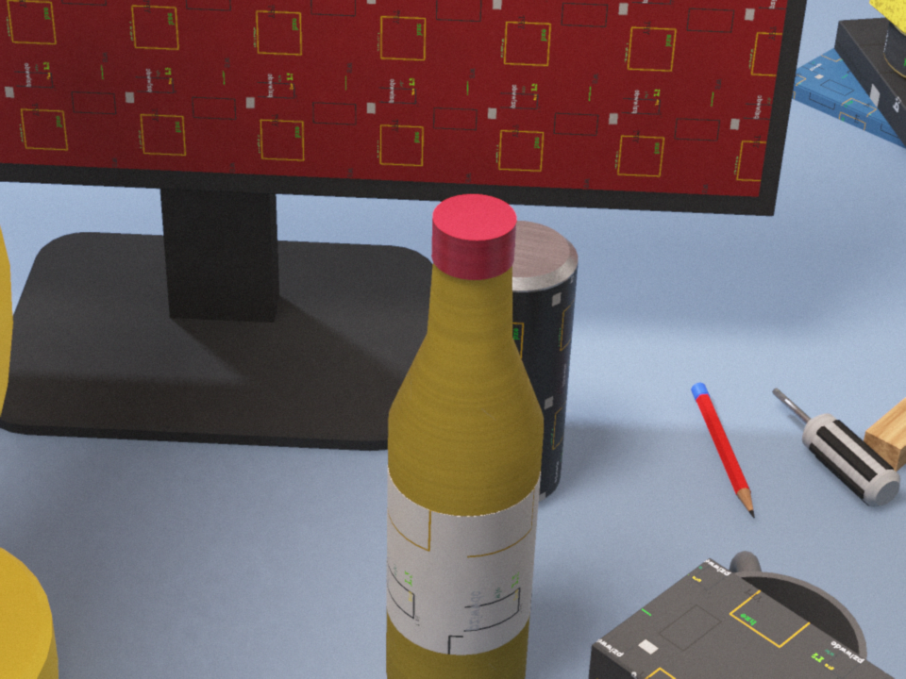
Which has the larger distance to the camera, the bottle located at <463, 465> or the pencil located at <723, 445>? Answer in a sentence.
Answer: Seen from the camera, of the bottle located at <463, 465> and the pencil located at <723, 445> the further one is the pencil.
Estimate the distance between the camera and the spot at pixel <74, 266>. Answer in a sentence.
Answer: The camera is separated from the spot at pixel <74, 266> by 40.4 inches.
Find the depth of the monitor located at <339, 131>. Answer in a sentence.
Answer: The monitor located at <339, 131> is at a depth of 35.7 inches.
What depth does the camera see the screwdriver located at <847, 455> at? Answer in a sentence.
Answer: The distance from the camera to the screwdriver located at <847, 455> is 35.4 inches.
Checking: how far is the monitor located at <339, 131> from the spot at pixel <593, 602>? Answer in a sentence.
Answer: The estimated distance from the spot at pixel <593, 602> to the monitor located at <339, 131> is 10.0 inches.
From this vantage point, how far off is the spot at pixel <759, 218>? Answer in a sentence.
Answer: The spot at pixel <759, 218> has a depth from the camera of 43.4 inches.
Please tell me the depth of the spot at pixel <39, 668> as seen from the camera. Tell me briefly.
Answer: The depth of the spot at pixel <39, 668> is 29.9 inches.
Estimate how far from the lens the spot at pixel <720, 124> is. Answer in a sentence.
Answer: Measured from the camera, the spot at pixel <720, 124> is 35.3 inches away.
